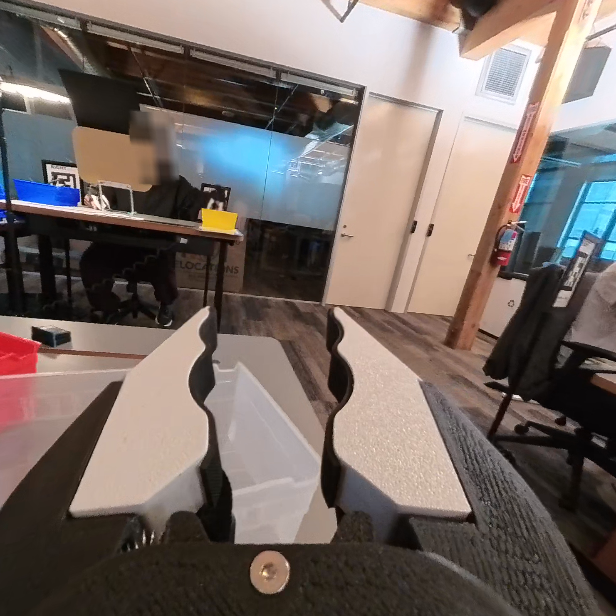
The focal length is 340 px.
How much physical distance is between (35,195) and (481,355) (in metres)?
3.78

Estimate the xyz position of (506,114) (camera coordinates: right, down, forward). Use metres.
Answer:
(2.263, -2.203, 4.425)

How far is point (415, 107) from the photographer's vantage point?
4.15 meters

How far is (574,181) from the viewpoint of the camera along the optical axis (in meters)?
4.82

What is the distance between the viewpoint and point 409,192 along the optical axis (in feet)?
14.52

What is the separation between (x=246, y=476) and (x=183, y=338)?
327 mm

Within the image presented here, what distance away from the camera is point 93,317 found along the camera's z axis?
2.46 meters

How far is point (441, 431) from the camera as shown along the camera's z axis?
7.9 cm

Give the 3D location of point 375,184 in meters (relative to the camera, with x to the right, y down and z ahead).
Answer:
(0.771, -1.434, 4.286)

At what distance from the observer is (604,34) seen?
4.00 meters

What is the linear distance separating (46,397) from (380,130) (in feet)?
14.60

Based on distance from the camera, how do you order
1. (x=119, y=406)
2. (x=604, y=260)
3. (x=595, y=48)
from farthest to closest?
(x=604, y=260), (x=595, y=48), (x=119, y=406)

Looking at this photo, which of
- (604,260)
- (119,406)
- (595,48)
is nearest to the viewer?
(119,406)

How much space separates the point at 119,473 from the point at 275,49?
437.3 cm

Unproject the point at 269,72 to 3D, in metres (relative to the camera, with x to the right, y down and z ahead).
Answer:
(-0.433, -2.394, 3.697)

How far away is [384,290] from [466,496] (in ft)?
15.67

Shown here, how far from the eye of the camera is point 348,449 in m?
0.07

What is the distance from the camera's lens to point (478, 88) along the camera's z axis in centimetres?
425.3

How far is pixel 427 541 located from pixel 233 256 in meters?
4.23

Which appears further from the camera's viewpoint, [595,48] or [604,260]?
[604,260]

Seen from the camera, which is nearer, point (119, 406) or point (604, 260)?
point (119, 406)

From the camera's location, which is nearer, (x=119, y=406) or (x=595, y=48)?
(x=119, y=406)

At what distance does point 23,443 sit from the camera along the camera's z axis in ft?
1.02
